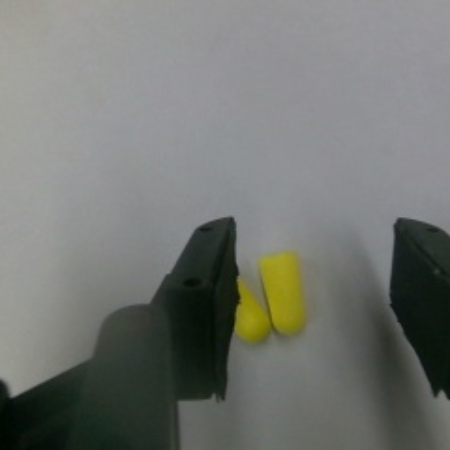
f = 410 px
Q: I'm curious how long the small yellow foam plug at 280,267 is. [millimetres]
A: 24
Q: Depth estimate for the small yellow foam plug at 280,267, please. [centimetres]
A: 13
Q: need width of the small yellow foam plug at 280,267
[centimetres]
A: 1
